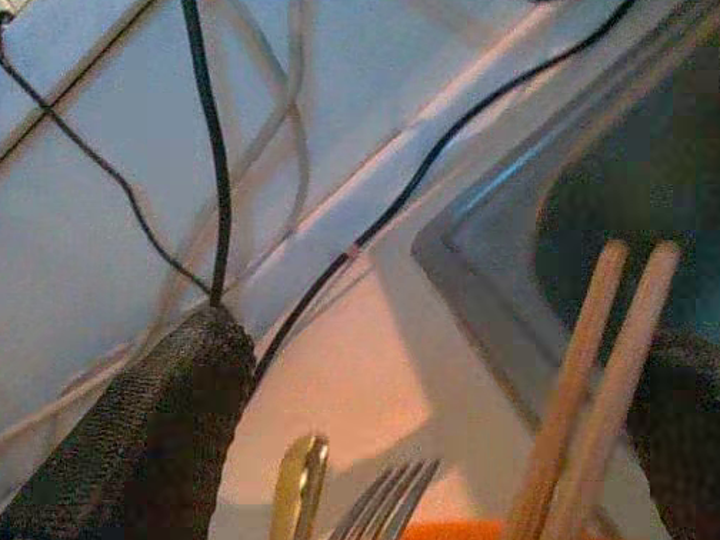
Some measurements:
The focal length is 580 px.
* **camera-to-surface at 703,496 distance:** 7.4 cm
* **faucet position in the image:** not in view
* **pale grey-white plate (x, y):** no pale grey-white plate visible
